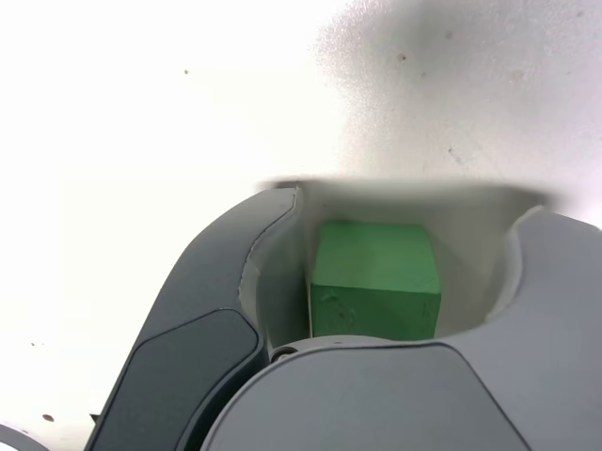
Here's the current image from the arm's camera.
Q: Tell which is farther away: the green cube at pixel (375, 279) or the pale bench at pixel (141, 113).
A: pale bench
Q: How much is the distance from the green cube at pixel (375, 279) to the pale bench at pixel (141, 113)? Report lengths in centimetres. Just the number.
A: 10.4
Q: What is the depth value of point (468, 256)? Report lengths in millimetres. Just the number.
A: 145
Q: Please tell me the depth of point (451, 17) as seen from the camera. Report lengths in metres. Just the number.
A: 0.105
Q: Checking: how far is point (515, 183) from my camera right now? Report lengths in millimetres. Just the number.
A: 127
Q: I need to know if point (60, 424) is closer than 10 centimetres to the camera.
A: no
